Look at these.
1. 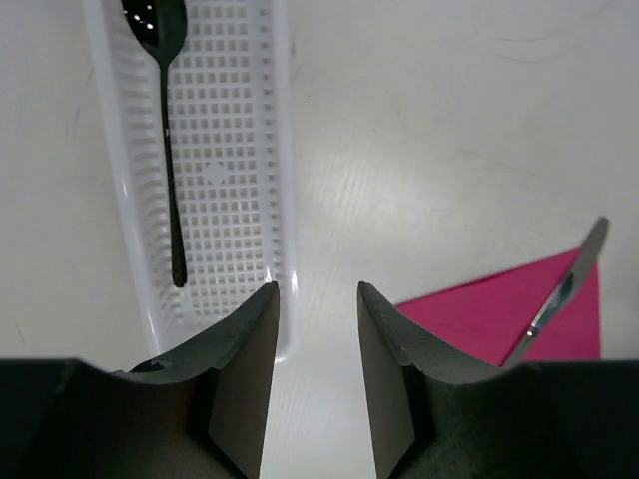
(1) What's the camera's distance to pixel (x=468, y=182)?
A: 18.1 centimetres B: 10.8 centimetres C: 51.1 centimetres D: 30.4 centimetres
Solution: D: 30.4 centimetres
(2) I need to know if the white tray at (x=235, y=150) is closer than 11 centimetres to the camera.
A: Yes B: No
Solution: B: No
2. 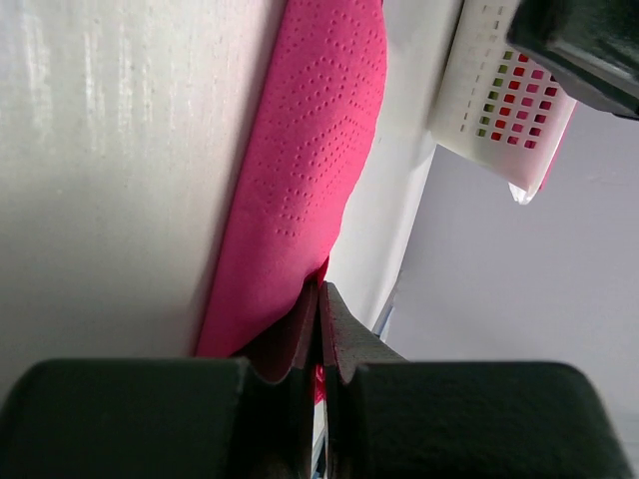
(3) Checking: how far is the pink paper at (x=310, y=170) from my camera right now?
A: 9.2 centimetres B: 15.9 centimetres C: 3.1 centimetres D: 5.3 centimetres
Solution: A: 9.2 centimetres
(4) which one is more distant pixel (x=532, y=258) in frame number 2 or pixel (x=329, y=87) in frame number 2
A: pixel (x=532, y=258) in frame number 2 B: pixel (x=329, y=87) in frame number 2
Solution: A: pixel (x=532, y=258) in frame number 2
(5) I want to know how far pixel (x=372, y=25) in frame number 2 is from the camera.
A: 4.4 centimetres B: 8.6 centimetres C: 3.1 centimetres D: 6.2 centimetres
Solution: B: 8.6 centimetres
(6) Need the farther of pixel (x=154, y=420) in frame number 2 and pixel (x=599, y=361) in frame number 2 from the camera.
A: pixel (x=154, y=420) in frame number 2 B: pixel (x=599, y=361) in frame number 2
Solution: B: pixel (x=599, y=361) in frame number 2
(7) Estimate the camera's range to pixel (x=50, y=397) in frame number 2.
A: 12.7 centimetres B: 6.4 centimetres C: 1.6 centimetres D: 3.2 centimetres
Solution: D: 3.2 centimetres
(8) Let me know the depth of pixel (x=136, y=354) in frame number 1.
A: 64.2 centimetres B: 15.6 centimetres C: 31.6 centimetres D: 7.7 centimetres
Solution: C: 31.6 centimetres
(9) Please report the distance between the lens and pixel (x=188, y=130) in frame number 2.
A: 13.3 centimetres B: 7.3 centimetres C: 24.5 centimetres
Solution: B: 7.3 centimetres
